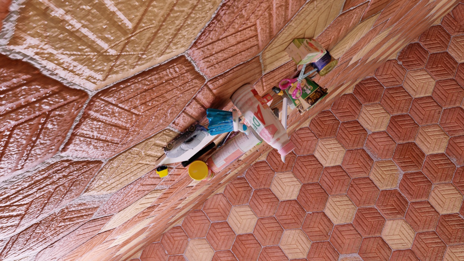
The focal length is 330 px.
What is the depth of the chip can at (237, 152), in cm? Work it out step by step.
Opposite edges: (209, 166), (257, 133)
Real size across the view ≈ 21.7 cm
Apparent size = √((257 - 209)² + (166 - 133)²) = 58 px
Distance from the camera = focal length × real size / apparent size = 330 × 21.7 / 58 = 123.5 cm
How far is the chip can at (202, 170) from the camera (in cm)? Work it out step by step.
Opposite edges: (188, 172), (214, 172)
Real size across the view ≈ 10.1 cm
Apparent size = 214 - 188 = 26 px
Distance from the camera = focal length × real size / apparent size = 330 × 10.1 / 26 = 128.2 cm
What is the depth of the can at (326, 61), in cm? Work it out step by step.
Opposite edges: (319, 75), (337, 59)
Real size across the view ≈ 8.0 cm
Apparent size = √((337 - 319)² + (75 - 59)²) = 24 px
Distance from the camera = focal length × real size / apparent size = 330 × 8.0 / 24 = 110.0 cm
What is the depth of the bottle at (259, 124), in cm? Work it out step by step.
Opposite edges: (238, 88), (289, 152)
Real size across the view ≈ 20.3 cm
Apparent size = √((289 - 238)² + (152 - 88)²) = 82 px
Distance from the camera = focal length × real size / apparent size = 330 × 20.3 / 82 = 81.7 cm
